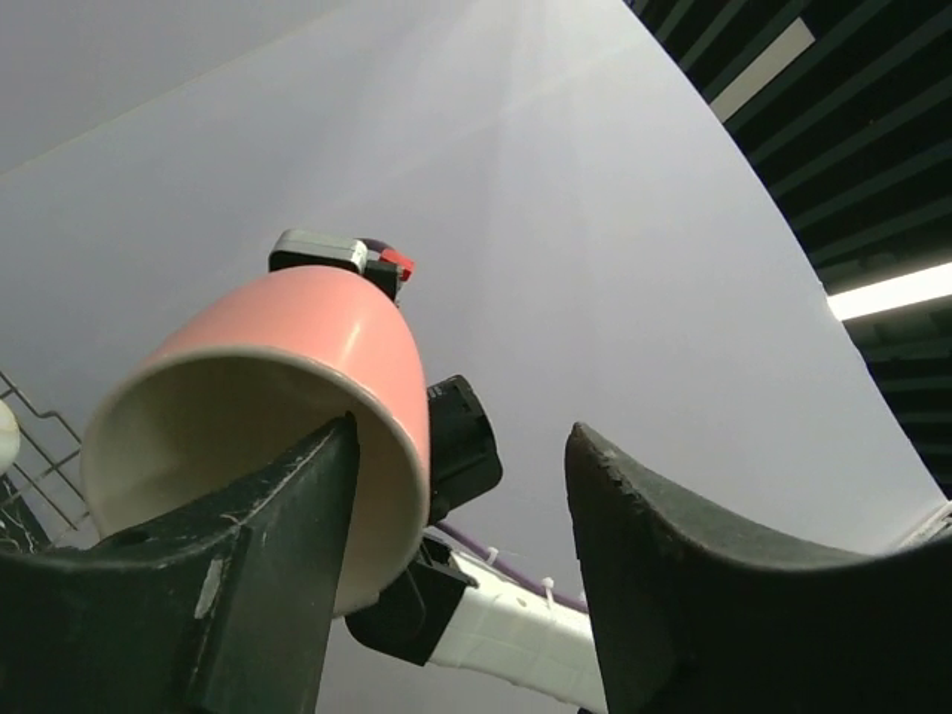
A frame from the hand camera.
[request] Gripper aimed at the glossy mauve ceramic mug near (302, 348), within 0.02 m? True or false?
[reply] False
